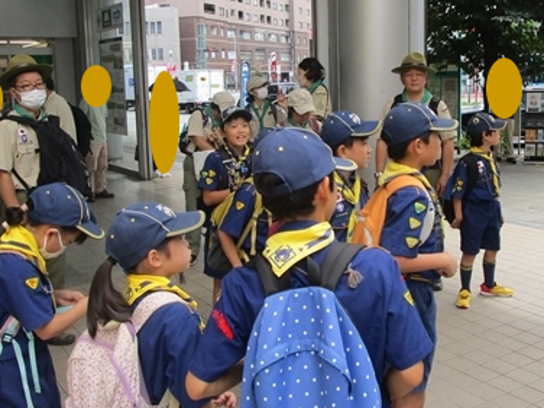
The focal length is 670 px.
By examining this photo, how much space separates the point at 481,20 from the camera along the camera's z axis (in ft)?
43.1

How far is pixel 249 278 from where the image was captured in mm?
1740

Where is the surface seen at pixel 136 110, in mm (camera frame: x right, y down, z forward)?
(-2448, -1699, 12301)

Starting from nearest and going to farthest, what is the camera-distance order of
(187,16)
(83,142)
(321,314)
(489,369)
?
(321,314), (489,369), (83,142), (187,16)

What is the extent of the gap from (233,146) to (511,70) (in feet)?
8.79

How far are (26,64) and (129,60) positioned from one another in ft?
26.1

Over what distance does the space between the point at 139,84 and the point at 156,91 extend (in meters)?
8.22

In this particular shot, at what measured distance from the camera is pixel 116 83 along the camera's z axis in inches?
492

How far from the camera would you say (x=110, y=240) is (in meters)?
2.10

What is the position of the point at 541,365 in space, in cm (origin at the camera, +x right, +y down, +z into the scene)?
(182, 109, 453)

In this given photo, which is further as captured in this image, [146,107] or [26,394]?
[146,107]

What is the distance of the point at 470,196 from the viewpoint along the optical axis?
217 inches

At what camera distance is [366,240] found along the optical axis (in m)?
2.90

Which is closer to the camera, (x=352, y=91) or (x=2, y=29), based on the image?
(x=352, y=91)

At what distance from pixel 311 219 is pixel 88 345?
85 centimetres

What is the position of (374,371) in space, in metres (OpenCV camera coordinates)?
(0.25, 0.41, 1.67)

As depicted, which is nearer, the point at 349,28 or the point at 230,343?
the point at 230,343

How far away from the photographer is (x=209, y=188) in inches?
182

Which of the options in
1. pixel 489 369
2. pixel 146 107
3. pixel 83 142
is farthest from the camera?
pixel 146 107

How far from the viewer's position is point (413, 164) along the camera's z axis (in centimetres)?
285

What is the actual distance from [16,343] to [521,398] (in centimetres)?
295

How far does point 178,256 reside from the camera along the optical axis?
2174 millimetres

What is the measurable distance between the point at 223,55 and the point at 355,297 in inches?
2638
